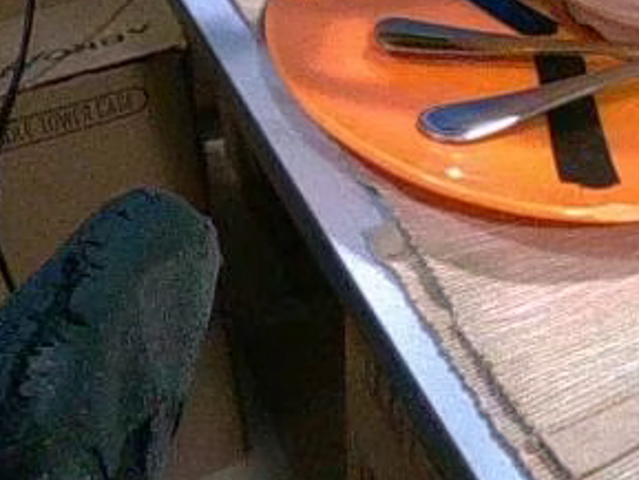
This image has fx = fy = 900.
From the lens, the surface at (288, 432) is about 96.4 centimetres away.
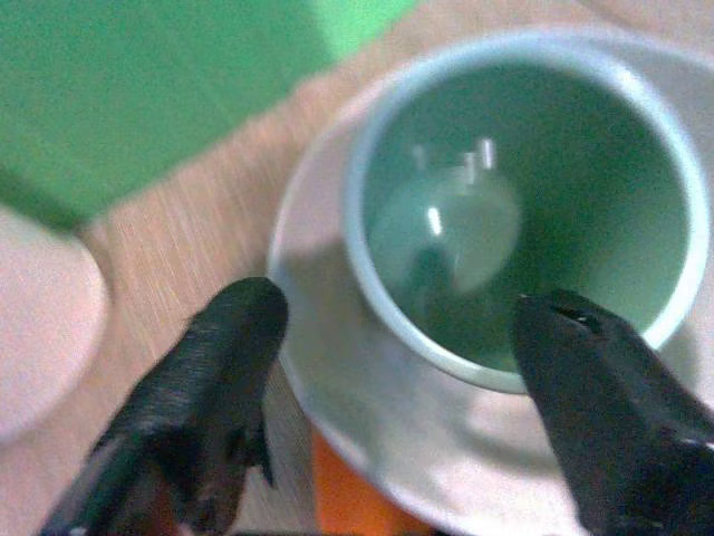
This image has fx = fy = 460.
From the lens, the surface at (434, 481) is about 13.1 centimetres away.
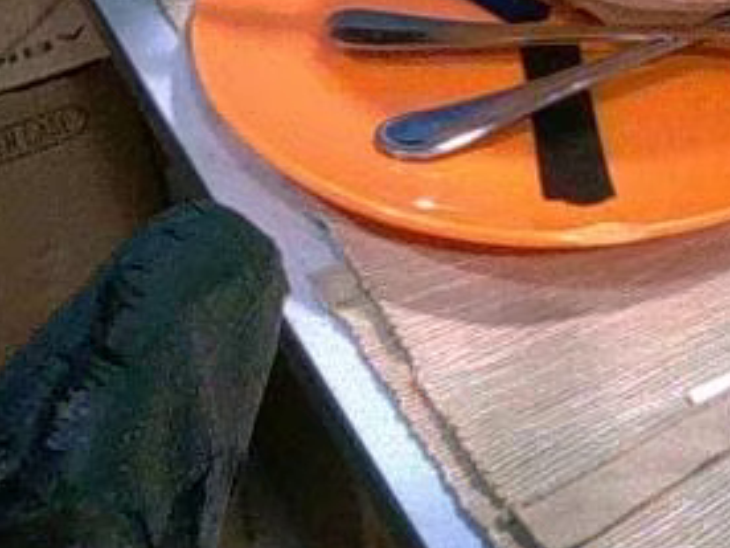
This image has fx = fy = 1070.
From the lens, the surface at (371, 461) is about 21.6 centimetres away.
